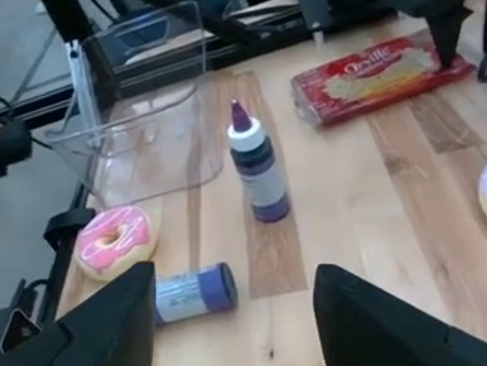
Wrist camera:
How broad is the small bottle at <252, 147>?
about 0.032 m
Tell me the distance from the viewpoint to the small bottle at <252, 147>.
about 0.391 m
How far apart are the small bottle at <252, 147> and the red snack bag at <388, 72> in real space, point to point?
about 0.228 m
